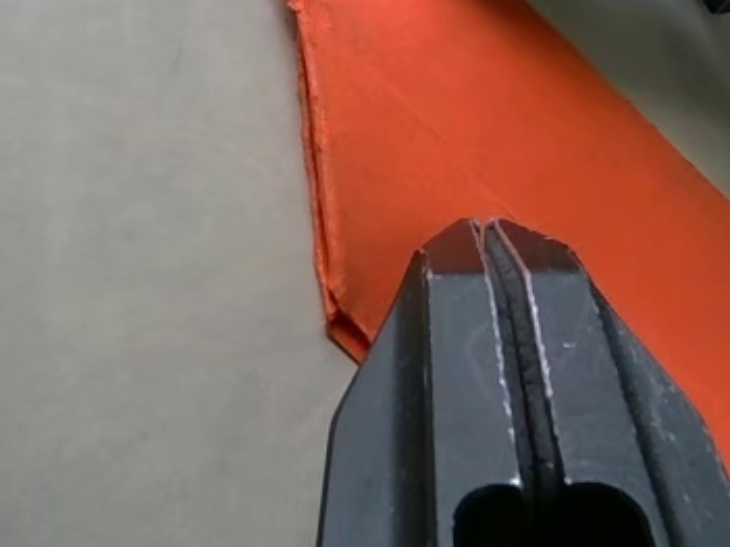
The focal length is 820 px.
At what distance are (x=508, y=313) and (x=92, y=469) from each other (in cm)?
4.5

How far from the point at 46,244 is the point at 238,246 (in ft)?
0.070

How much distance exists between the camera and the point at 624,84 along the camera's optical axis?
0.494 ft

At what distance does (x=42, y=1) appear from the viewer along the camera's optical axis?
10.1cm

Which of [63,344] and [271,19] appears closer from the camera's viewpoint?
[63,344]

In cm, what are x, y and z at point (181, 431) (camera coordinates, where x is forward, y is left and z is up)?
(9.1, 1.9, -1.7)

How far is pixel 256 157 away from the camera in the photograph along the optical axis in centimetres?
10.6

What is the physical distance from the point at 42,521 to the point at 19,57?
0.171 feet

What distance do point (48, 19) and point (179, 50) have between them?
0.016 meters

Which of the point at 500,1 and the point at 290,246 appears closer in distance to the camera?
the point at 290,246

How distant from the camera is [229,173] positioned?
0.103 meters

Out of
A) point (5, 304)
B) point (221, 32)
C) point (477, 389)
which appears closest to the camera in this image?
point (477, 389)

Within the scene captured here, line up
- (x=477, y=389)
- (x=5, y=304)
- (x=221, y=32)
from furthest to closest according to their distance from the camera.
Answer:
(x=221, y=32) → (x=5, y=304) → (x=477, y=389)

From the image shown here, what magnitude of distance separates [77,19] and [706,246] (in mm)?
102

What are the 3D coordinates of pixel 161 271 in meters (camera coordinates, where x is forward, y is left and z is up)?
(0.096, 0.023, 0.000)

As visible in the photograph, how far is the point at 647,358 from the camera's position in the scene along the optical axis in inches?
2.82

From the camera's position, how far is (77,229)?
0.306ft

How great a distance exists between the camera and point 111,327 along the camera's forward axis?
91mm

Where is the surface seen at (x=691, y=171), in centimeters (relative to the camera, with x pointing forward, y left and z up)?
(14.4, -5.9, 1.8)

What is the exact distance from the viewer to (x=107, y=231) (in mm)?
95

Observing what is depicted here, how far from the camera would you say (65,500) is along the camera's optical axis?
0.084 meters

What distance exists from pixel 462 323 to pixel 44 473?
0.045 meters
